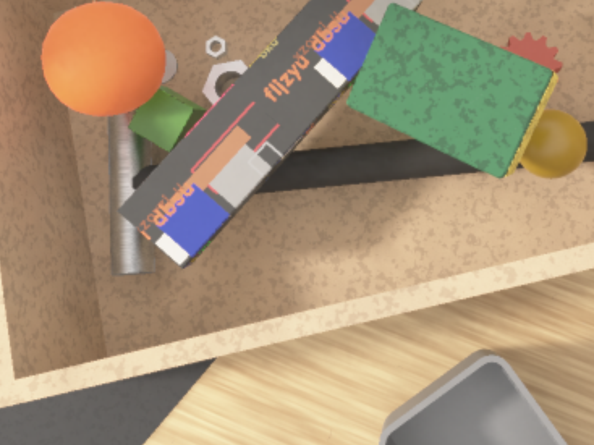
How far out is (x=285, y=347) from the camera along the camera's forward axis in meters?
0.503

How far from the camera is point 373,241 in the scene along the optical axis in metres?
0.496

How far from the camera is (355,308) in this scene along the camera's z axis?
1.238 feet

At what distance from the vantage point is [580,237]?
1.563ft

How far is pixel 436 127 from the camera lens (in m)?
0.389

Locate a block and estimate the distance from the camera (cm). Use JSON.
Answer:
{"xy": [165, 118], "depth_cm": 47.1}

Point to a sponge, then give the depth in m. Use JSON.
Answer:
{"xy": [452, 91], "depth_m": 0.384}

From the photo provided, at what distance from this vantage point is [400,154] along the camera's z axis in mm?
472

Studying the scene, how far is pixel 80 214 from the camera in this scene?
0.518 meters

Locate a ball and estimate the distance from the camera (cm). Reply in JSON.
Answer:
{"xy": [555, 146], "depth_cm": 42.1}

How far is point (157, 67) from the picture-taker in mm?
437

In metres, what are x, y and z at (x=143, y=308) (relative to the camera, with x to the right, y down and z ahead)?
(-0.096, 0.053, 0.514)
